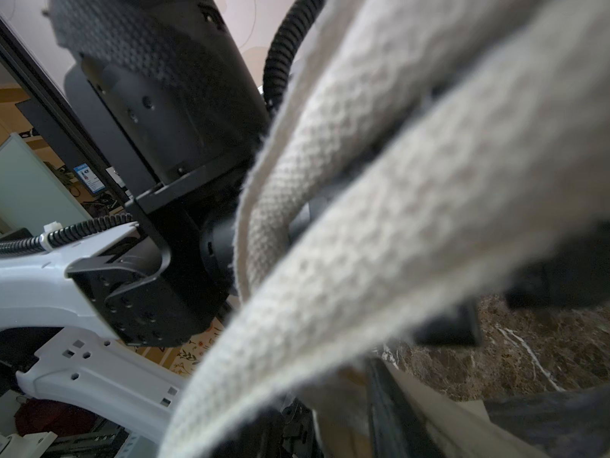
Query: Distance of the surface at (246,116) from the lens?
Result: 101 mm
Query: Checking: how far is the surface at (28,370) from my camera right now?
Result: 231 mm
Query: camera to the surface at (98,97) distance pls
Result: 93 mm
